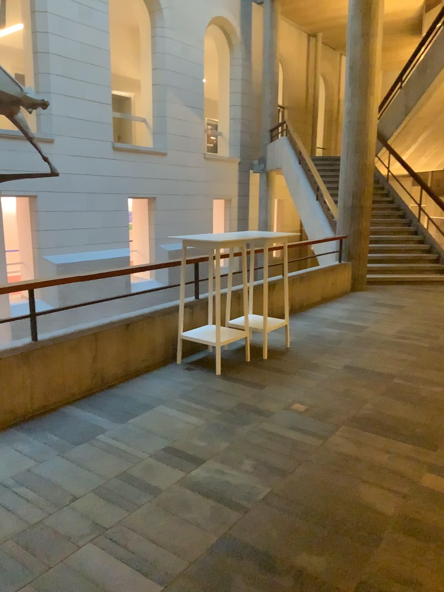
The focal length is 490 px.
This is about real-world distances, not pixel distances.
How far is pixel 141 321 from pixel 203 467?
5.90ft

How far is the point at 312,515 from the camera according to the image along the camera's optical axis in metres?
2.37

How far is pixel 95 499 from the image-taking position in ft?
8.14

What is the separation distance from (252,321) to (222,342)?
499 mm

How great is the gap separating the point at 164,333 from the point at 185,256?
74cm

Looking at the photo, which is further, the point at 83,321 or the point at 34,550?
the point at 83,321

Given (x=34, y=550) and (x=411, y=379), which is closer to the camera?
(x=34, y=550)

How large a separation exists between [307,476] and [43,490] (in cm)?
141

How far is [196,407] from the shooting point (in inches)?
142

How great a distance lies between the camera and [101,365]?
3951mm

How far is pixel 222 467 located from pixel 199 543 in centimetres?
64

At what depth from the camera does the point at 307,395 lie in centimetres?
382

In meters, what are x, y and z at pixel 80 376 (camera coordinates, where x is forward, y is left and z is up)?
(3.79, 1.08, -0.68)

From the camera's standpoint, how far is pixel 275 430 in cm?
325

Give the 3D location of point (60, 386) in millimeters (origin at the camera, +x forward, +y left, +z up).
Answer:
(3637, 1193, -717)

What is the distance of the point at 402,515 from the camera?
2369 mm

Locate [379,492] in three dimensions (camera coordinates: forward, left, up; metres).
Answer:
(2.56, -0.82, -1.06)

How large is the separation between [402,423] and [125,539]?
2032 millimetres

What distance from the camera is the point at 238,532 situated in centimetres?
225

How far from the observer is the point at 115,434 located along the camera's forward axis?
3.16 m
